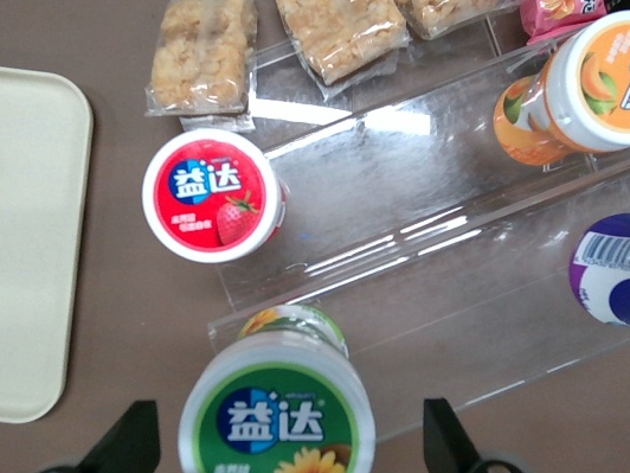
Tell me if the spot at pixel (17,65) is nearer to the camera than 20 inches.
yes
Tell me if the orange-lidded bottle at (609,78) is nearer to the camera than 10 inches.
yes
Tell me if the spot at pixel (21,55) is nearer to the camera than 30 inches.
yes
Tell me if the spot at pixel (546,126) is nearer to the camera than 4 inches.
no
Tell me if the spot at pixel (195,247) is nearer to the camera than 11 inches.
yes
Tell me if the spot at pixel (315,432) is nearer to the camera than 10 inches.
yes
